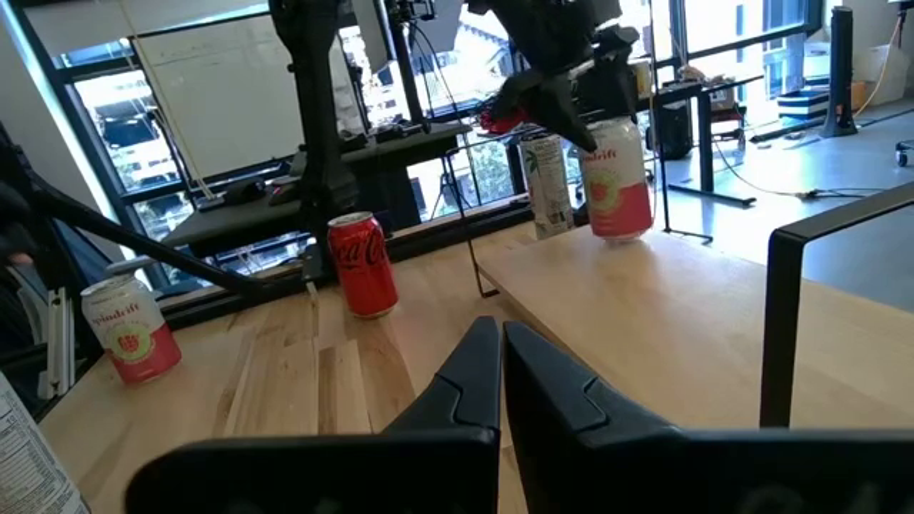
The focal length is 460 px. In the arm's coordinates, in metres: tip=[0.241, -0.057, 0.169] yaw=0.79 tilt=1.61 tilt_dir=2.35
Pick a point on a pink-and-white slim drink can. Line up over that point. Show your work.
Pink-and-white slim drink can: at (617, 177)
Spot straight below the gripper: below the picture
Offset right in the picture: about 0.138 m
Offset up in the picture: about 0.383 m
Picture right, in the arm's axes = (cos(yaw), sin(yaw)) = (cos(0.79), sin(0.79)) = (0.704, 0.710)
Picture up, in the arm's axes = (-sin(yaw), cos(yaw)) = (-0.710, 0.704)
Move = offset right * picture right + offset up * picture up = 0.138 * (0.704, 0.710) + 0.383 * (-0.710, 0.704) = (-0.175, 0.368) m
New position = tip + move = (0.241, -0.057) + (-0.175, 0.368) = (0.066, 0.311) m
Distance to move = sqrt((-0.175)^2 + 0.368^2) = 0.407 m
Already lined up (within 0.02 m)? 0.407 >= 0.02, so no
